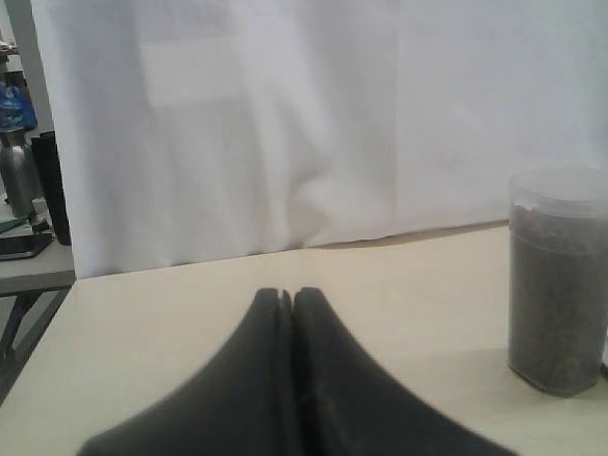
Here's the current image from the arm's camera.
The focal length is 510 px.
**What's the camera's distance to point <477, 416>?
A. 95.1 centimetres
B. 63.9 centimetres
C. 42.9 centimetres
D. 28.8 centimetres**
C.

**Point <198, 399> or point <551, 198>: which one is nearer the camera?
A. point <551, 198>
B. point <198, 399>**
B.

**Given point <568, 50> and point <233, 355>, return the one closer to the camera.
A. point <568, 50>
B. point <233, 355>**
B.

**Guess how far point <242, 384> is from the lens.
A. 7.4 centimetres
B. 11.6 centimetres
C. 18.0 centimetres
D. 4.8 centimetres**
A.

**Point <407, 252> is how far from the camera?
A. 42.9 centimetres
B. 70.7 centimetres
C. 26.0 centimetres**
B.

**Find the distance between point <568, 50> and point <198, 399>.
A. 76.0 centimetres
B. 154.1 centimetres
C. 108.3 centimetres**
A.

